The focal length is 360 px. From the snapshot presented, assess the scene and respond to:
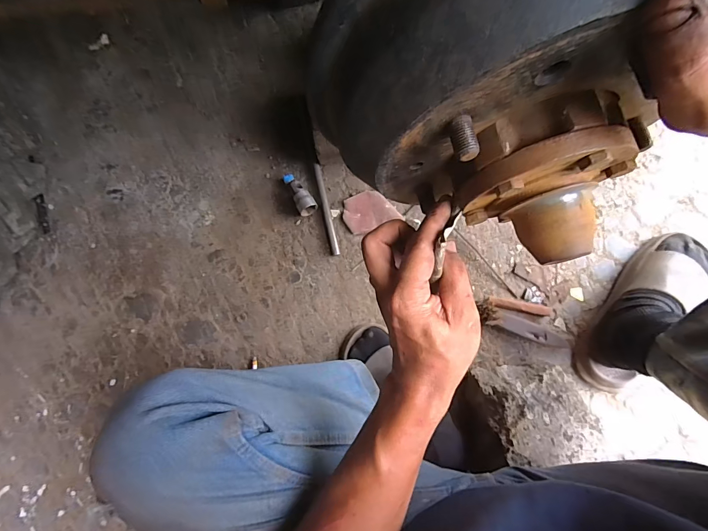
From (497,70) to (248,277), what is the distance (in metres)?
0.592

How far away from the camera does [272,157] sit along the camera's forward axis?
2.323 ft

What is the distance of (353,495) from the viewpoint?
279mm

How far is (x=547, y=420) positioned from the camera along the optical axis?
0.514m

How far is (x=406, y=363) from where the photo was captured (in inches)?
11.08

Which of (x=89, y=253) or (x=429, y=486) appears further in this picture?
(x=89, y=253)

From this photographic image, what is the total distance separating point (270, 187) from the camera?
2.303ft

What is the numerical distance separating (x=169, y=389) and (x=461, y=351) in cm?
26.2

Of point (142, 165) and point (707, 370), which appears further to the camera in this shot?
point (142, 165)

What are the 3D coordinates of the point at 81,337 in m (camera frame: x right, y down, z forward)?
(-0.532, 0.141, 0.701)

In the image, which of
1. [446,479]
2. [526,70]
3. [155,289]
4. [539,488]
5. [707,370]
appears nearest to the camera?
[526,70]

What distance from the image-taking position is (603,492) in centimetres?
28.8

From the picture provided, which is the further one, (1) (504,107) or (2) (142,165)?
(2) (142,165)

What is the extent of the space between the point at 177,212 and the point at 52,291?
0.948 ft

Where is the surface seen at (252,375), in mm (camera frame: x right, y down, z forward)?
(-117, 126, 413)

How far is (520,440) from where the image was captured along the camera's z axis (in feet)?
1.683

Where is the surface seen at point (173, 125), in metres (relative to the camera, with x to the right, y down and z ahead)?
(-0.362, -0.280, 0.719)

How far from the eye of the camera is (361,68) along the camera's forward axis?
0.202 meters

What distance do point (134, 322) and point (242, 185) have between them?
335 millimetres

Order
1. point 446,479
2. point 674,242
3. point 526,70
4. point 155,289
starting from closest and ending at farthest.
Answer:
point 526,70
point 446,479
point 674,242
point 155,289

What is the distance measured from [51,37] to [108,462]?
2.643 ft

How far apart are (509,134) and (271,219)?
1.772 ft

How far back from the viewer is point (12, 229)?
0.623m
